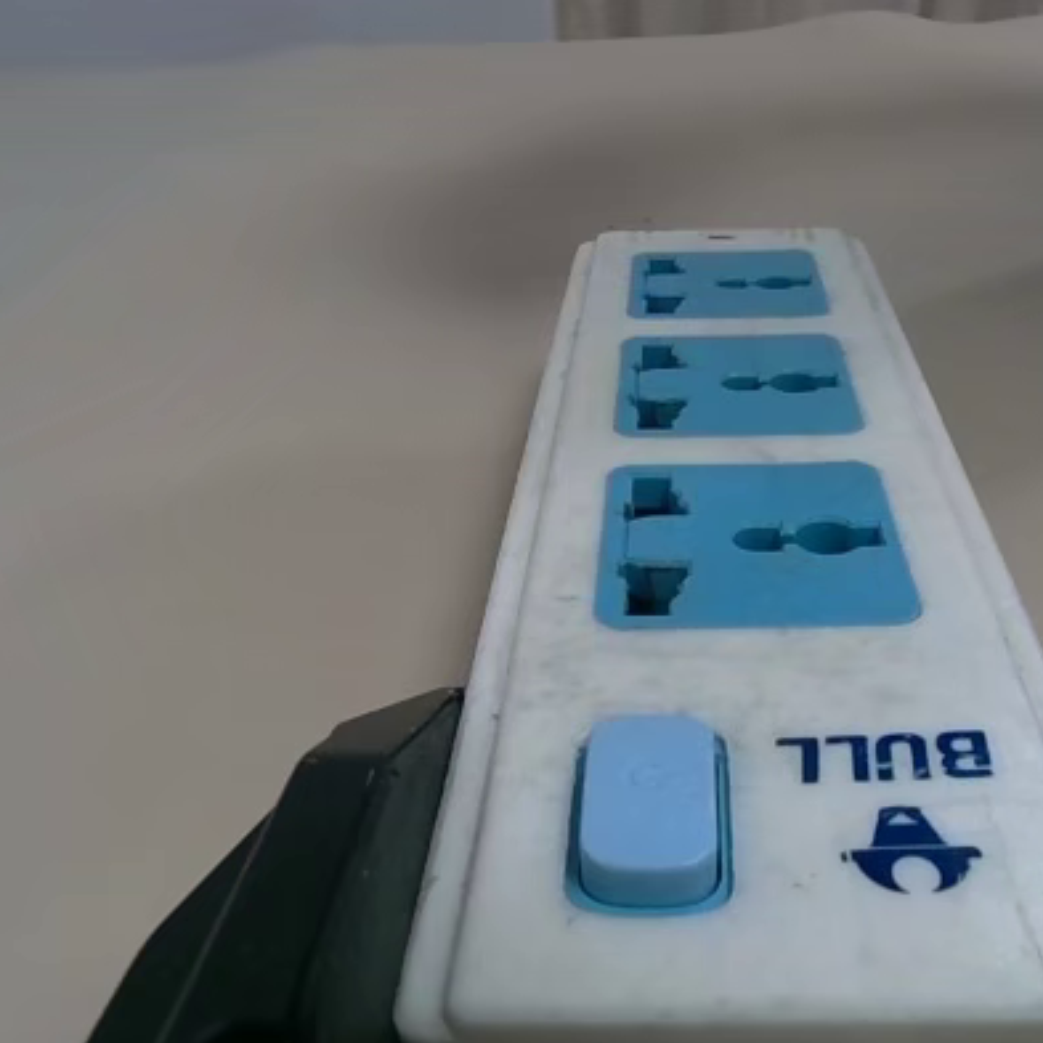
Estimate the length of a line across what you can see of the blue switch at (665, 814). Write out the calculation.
True span ≈ 1.2 cm
Endpoints: (571, 814), (728, 814)
Span in the image = 728 − 571 = 157 px
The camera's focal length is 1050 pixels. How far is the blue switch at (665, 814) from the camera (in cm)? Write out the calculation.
Distance from the camera = focal length × true span / span in the image = 1050 × 1.2 / 157 = 8.0 cm
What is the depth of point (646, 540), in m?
0.119
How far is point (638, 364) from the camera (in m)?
0.161
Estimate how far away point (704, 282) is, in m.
0.190
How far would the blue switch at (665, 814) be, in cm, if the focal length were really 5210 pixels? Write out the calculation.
Distance from the camera = focal length × true span / span in the image = 5210 × 1.2 / 157 = 39.8 cm
